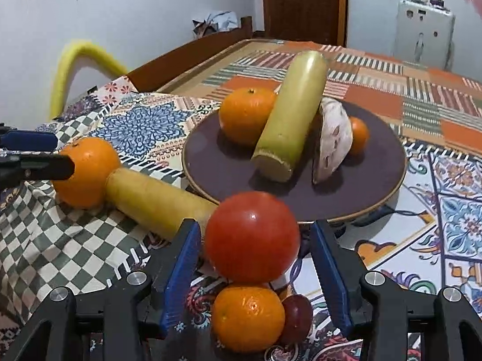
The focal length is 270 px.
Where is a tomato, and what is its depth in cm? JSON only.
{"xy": [252, 233], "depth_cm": 11.8}
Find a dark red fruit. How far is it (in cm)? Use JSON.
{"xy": [298, 308], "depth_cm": 12.4}
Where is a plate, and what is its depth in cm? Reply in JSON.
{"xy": [218, 168], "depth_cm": 23.1}
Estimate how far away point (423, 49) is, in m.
1.337
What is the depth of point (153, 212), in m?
0.167
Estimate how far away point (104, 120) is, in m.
0.342
